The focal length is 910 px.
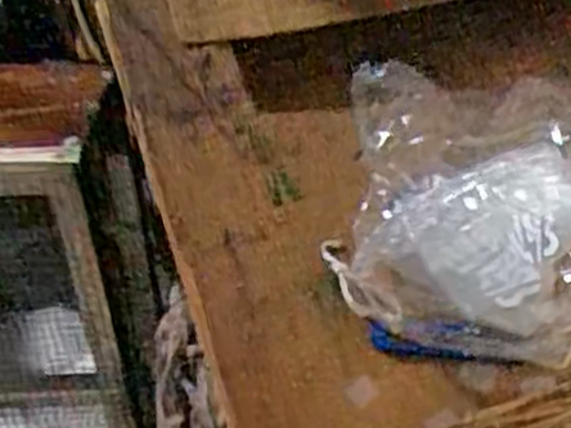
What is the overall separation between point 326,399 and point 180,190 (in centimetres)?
19.5

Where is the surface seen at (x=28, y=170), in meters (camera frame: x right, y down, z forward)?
(-0.265, -0.045, 0.970)

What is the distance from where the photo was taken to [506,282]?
0.665 meters

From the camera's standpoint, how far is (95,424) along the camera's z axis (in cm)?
143.7

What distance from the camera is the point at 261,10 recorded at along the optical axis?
0.733m

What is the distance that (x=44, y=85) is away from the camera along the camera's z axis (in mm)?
1047

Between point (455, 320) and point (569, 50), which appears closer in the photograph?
point (455, 320)

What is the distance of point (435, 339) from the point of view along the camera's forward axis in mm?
642

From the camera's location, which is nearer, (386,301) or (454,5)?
(386,301)

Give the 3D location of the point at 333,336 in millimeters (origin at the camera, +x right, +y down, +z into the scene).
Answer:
(35, 88, 654)

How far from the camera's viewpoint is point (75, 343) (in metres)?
1.394

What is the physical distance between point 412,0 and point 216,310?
0.293 m

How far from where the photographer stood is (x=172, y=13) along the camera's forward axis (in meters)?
0.749

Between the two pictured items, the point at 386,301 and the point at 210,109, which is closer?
the point at 386,301

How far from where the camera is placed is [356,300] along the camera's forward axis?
2.136 ft

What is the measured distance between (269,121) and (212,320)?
16.4cm

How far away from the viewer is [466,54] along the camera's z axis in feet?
2.510

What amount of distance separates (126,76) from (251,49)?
105 mm

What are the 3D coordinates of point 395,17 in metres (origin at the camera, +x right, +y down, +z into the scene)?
(0.089, -0.159, 0.729)

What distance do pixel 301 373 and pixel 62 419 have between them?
0.890 metres

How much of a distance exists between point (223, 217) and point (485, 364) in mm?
224
